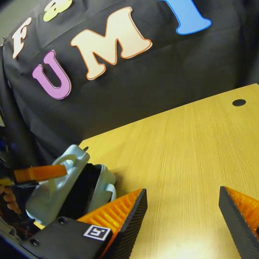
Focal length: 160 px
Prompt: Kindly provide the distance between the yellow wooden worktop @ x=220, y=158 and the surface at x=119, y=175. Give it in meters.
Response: 0.339 m

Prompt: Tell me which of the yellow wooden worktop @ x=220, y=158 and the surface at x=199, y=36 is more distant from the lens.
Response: the surface at x=199, y=36

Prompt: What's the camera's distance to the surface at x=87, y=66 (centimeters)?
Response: 73.6 cm

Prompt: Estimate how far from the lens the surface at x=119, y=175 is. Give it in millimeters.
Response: 525 mm

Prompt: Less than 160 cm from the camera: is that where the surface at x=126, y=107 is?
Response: yes

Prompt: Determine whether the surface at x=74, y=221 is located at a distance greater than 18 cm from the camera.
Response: no

